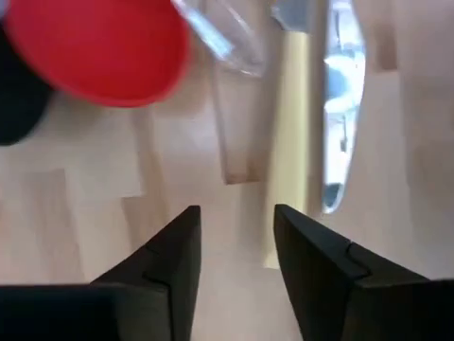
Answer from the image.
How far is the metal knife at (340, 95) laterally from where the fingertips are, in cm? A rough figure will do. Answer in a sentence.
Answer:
Lining my fingers up with the metal knife at (340, 95) takes a sideways move of 5 cm to the right.
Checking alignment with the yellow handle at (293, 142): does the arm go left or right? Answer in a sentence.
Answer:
Relative to the end effector, the yellow handle at (293, 142) falls on the right.
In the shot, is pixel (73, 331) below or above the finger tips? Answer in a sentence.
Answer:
In the shot, pixel (73, 331) is below the finger tips.
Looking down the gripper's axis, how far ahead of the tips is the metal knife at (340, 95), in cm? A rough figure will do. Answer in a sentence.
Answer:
Measured along the approach axis, the fingertips are short of the metal knife at (340, 95) by 5 cm.
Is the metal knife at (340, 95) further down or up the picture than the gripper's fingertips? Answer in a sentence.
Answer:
The metal knife at (340, 95) is further up in the picture.
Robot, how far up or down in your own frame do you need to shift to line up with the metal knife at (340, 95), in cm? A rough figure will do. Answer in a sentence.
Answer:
For the arm to point straight at the metal knife at (340, 95), its up/down shift in the gripper's own frame is 4 cm up.
